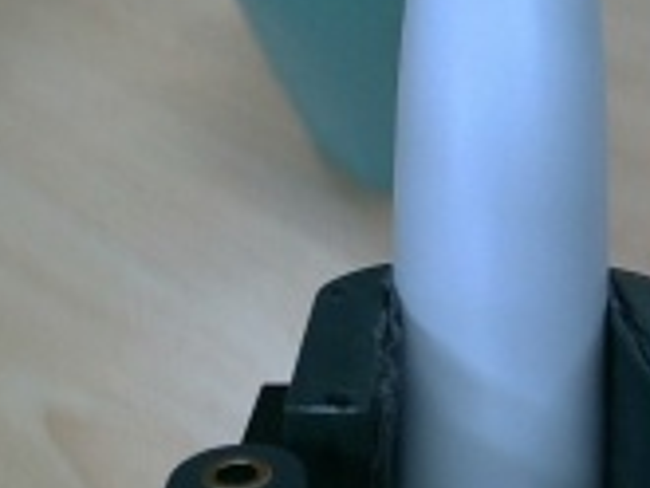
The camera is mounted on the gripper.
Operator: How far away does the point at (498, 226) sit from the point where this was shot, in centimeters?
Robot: 8.9 centimetres
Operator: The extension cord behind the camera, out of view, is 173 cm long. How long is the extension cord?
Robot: The extension cord is 173 cm long.
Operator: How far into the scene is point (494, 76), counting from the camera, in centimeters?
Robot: 9.1 centimetres
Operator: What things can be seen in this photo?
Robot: A smooth pale bluish-white rod-like object, black gripper jaws, and part of a teal object on a light wood-grain surface.
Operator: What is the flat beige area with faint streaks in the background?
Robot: A wood-grain surface
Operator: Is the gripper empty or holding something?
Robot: It is holding something between its jaws.
